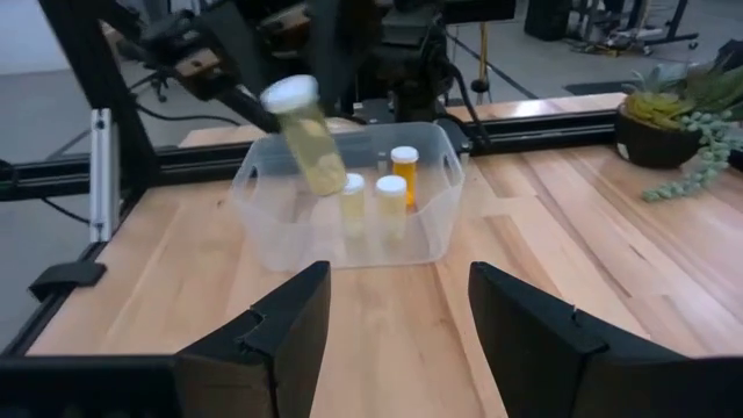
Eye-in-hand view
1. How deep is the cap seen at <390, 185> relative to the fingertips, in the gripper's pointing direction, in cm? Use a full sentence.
The gripper's remaining advance to be level with the cap seen at <390, 185> is 22.5 centimetres.
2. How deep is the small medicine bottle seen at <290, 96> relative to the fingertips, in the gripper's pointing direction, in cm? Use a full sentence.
The gripper's remaining advance to be level with the small medicine bottle seen at <290, 96> is 8.7 centimetres.
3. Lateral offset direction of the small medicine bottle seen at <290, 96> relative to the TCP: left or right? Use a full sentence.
With respect to the fingers, the small medicine bottle seen at <290, 96> is located on the left.
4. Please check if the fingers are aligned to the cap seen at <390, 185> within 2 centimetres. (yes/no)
no
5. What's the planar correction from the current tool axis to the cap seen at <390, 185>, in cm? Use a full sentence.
To line the gripper up with the cap seen at <390, 185> in its own frame, it should move 0.8 centimetres right and 3.9 centimetres down.
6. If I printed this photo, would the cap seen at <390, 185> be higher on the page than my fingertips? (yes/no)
Yes.
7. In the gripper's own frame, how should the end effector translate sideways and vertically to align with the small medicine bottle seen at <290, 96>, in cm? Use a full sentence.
To line the gripper up with the small medicine bottle seen at <290, 96> in its own frame, it should move 4.7 centimetres left and 4.4 centimetres up.
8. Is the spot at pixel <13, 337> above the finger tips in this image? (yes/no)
No.
